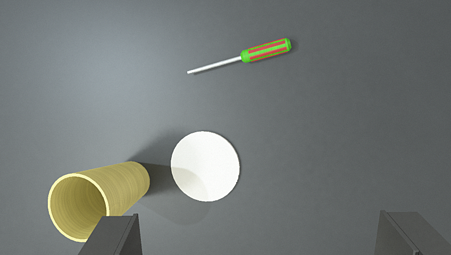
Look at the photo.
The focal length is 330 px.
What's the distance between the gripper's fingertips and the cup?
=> About 337 millimeters
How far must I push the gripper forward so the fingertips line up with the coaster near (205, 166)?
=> About 286 millimeters
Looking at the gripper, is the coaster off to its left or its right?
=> Left
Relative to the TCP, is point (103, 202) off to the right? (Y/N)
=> N
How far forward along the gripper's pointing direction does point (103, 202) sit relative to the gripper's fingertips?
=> About 272 millimeters
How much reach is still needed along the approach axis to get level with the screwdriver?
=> About 287 millimeters
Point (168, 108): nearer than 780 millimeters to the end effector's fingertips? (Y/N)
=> Y
